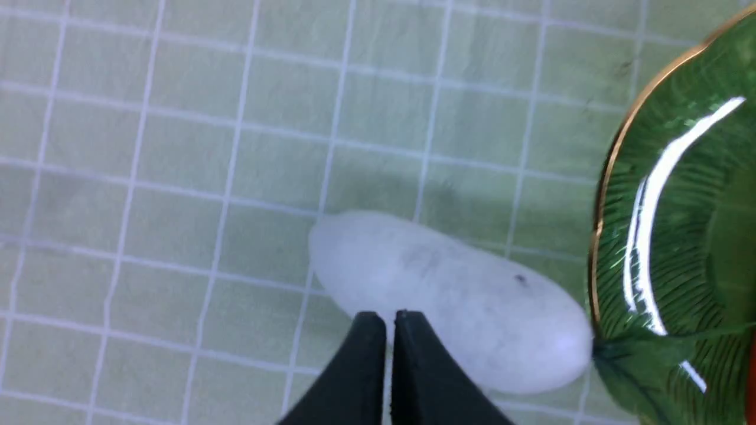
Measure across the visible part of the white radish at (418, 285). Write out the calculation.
Real size ≈ 12.8 cm
Endpoints: (309, 234), (587, 366)
Size in the image = √((587 - 309)² + (366 - 234)²) = 308 px
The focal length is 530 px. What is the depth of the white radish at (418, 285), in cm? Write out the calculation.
Distance from the camera = focal length × real size / size in the image = 530 × 12.8 / 308 = 22.0 cm
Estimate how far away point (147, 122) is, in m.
0.271
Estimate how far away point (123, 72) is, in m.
0.272
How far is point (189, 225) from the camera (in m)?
0.269
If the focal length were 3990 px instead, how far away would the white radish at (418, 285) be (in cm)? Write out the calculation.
Distance from the camera = focal length × real size / size in the image = 3990 × 12.8 / 308 = 165.8 cm
